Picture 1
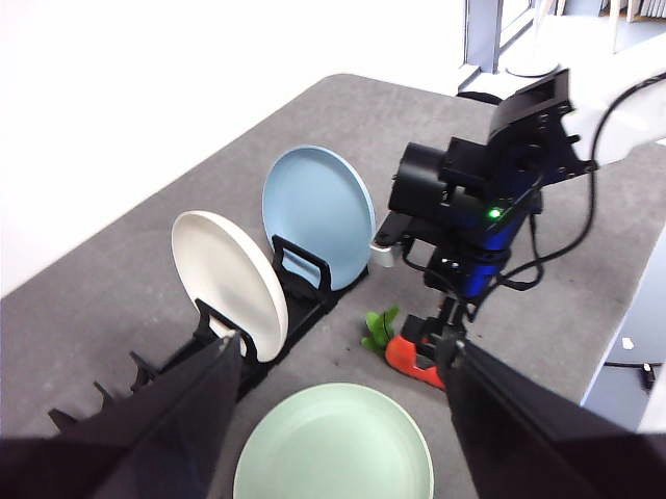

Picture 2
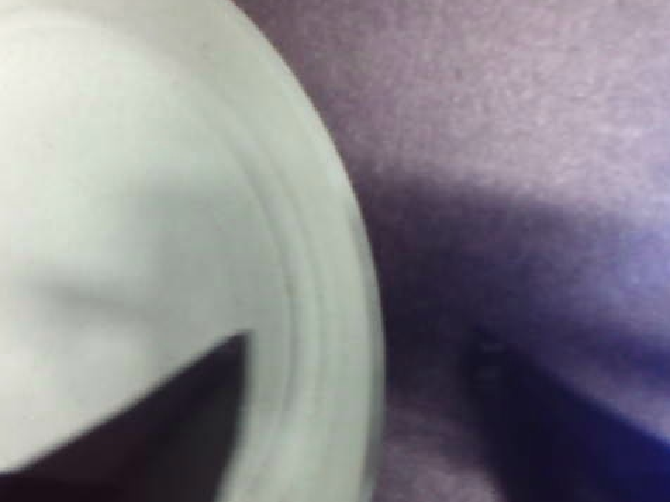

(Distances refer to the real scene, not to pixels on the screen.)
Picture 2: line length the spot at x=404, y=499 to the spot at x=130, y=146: 10cm
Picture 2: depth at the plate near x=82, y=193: 16cm
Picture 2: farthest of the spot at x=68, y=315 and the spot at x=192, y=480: The spot at x=68, y=315
